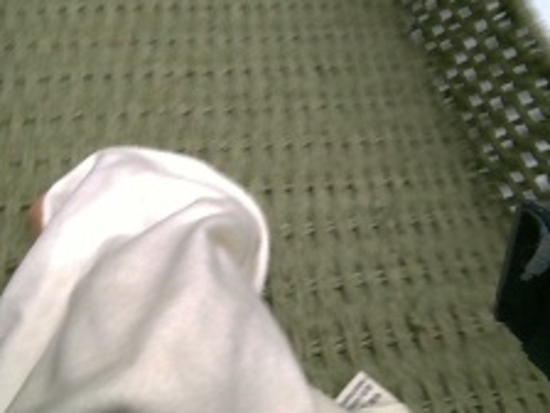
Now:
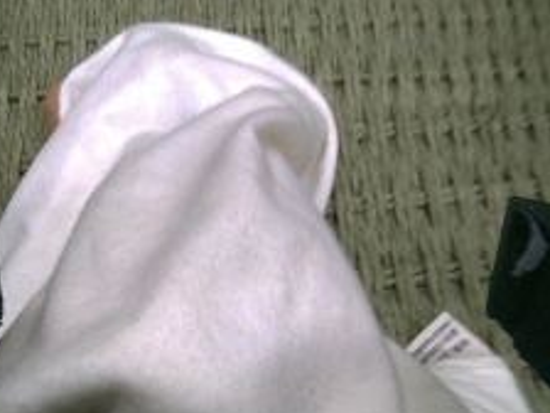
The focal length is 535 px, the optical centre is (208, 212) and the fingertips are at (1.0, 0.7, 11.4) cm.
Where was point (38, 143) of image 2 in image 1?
[24, 245]
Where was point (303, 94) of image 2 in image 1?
[240, 202]
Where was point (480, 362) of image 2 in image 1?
[389, 409]
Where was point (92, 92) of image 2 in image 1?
[71, 203]
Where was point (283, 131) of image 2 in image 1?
[227, 232]
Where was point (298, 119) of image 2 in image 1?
[237, 222]
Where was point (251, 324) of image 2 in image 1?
[210, 367]
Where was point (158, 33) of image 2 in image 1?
[123, 155]
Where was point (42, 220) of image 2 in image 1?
[33, 307]
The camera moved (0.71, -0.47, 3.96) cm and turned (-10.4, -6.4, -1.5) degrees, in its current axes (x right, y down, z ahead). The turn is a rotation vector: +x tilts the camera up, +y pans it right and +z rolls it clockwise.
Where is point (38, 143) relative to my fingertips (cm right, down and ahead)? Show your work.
Same point in image 1: (24, 245)
Lens distortion: small
Corrected for the turn = (24, 245) rotated by (10.4, 6.4, 1.5) degrees = (88, 144)
Parallax in x = 88 - 38 = 50 px
Pixels from centre = 88 - 208 = -120 px
Depth = (focal length × move right - pixels from centre × move ahead) / parallax = (535 × 0.71 - (-120) × 3.96) / 50 = (379.85 - (-475.2)) / 50 = 855.05 / 50 = 17.1 cm
Right of the camera = (x - centre x) × depth / focal length = (38 - 208) × 17.1 / 535 = -5.4 cm
Down from the camera = (y - centre y) × depth / focal length = (143 - 212) × 17.1 / 535 = -2.2 cm
From the fingertips = (right, down, depth) - fingertips = (-5.4, -2.2, 17.1) - (1.0, 0.7, 11.4) = (-6.4, -2.9, 5.7) cm
Between the fingers? no
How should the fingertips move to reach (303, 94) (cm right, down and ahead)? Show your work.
Same point in image 1: (240, 202)
Lens distortion: small
Corrected for the turn = (240, 202) rotated by (10.4, 6.4, 1.5) degrees = (304, 104)
Parallax in y = 104 - 94 = 10 px
Pixels from centre = 104 - 212 = -108 px
Depth = (focal length × move down - pixels from centre × move ahead) / parallax = (535 × (-0.47) - (-108) × 3.96) / 10 = (-251.45 - (-427.68)) / 10 = 176.23 / 10 = 17.6 cm
Right of the camera = (x - centre x) × depth / focal length = (303 - 208) × 17.6 / 535 = 3.1 cm
Down from the camera = (y - centre y) × depth / focal length = (94 - 212) × 17.6 / 535 = -3.9 cm
From the fingertips = (right, down, depth) - fingertips = (3.1, -3.9, 17.6) - (1.0, 0.7, 11.4) = (2.1, -4.6, 6.2) cm
Between the fingers? no
